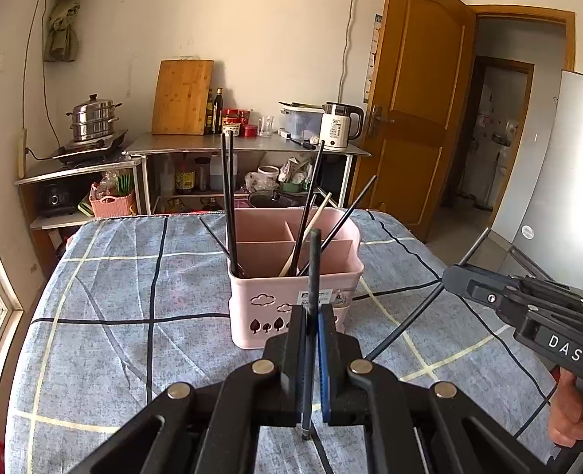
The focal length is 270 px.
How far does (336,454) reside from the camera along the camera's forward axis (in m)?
0.198

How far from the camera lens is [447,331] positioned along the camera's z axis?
34.4 cm

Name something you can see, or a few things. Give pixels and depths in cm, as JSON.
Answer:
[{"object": "table", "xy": [106, 292], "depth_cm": 33.9}, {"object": "pink utensil basket", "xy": [265, 306], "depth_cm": 28.4}, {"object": "kettle", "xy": [338, 126], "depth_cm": 122.8}, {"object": "black chopstick", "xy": [314, 266], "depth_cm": 11.3}, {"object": "cutting board", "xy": [183, 97], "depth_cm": 127.0}, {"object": "steamer pot", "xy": [92, 119], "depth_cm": 93.7}]

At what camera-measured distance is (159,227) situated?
0.513m

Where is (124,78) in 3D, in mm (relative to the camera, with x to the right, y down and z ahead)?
(-957, -892, 1135)

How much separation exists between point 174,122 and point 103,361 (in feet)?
4.542

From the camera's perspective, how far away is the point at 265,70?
4.524 ft

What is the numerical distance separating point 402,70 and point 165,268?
1.526 meters

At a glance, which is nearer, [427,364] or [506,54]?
[427,364]

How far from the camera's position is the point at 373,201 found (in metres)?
1.654

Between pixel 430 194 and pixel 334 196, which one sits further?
pixel 430 194

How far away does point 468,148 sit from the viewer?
2.783m

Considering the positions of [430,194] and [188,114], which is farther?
[430,194]

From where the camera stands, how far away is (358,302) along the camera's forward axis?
15.61 inches

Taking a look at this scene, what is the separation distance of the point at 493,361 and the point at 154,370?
0.455 meters

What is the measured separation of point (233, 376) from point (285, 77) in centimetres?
168.0

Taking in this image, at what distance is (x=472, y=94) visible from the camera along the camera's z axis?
7.736 ft

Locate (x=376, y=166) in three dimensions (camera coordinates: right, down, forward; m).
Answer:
(0.495, -0.420, 1.520)
